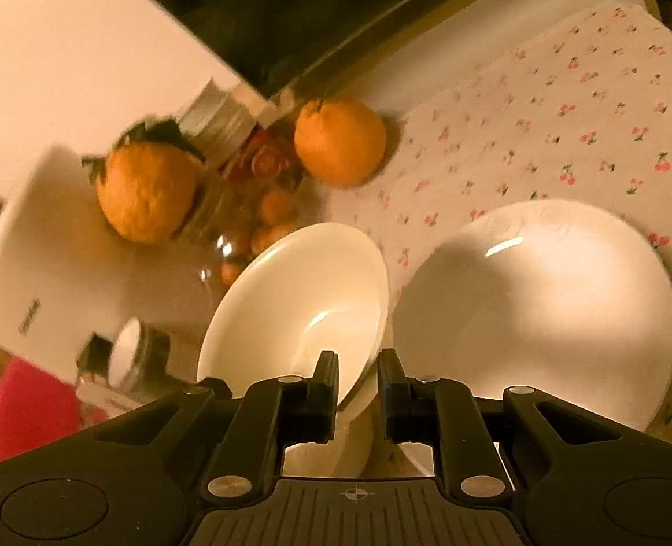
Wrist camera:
**Question:** Give me the range from the camera to point x=171, y=199. Measure in centimeters.
**Answer:** 35.8 centimetres

**Question:** What's the camera's distance to point x=231, y=146 (centimeters)?
**Answer:** 44.9 centimetres

**Question:** Which of point x=268, y=402 and point x=351, y=245 is at the front, depth-wise?
**Answer:** Point x=268, y=402

**Question:** Distance of point x=593, y=162 from the lens (centimeters)?
**Answer:** 27.6 centimetres

**Question:** Which sits closer to the camera, point x=411, y=213 or point x=77, y=446, in this frame?
**Answer:** Point x=77, y=446

**Question:** Please estimate how far point x=411, y=213 lies from point x=593, y=162. Measure in centimeters.
**Answer:** 16.7 centimetres

